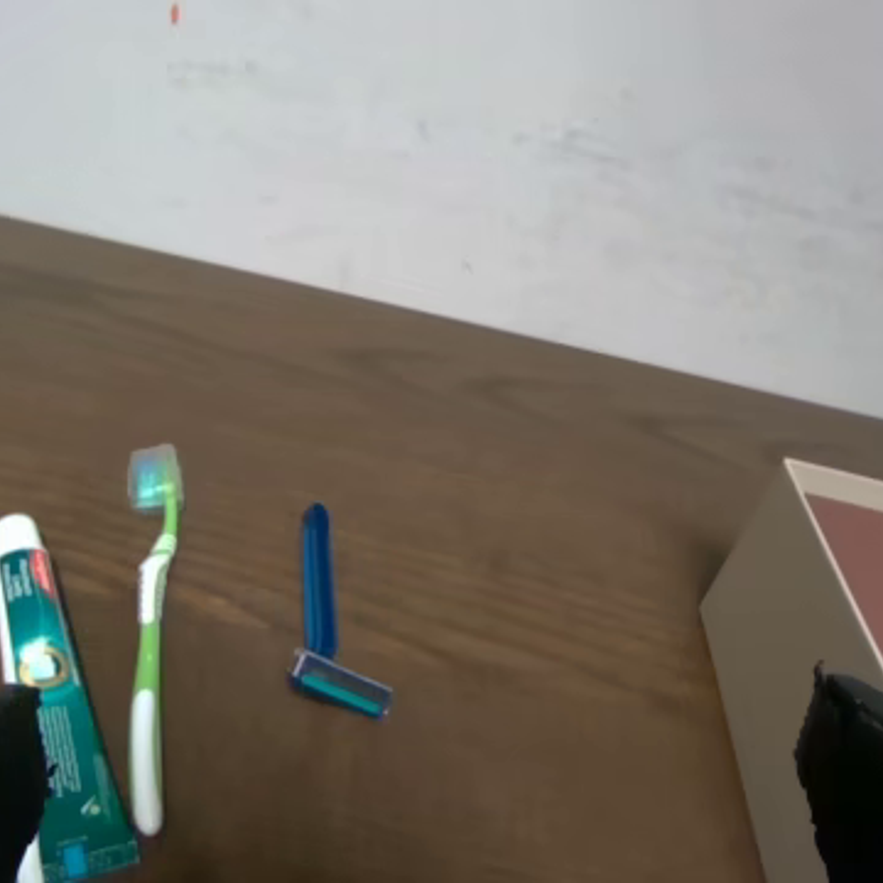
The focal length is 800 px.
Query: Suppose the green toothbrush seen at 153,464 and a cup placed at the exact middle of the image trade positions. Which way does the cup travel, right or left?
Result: left
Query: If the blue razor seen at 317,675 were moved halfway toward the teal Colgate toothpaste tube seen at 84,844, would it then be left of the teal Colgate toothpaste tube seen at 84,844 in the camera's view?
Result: no
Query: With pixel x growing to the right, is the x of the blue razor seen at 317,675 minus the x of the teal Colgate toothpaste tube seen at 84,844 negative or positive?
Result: positive
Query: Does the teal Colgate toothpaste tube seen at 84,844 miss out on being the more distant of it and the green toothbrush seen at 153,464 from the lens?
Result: yes
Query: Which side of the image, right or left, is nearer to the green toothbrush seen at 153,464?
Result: left
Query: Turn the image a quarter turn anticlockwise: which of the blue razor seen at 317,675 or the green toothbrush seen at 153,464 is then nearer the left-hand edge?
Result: the green toothbrush
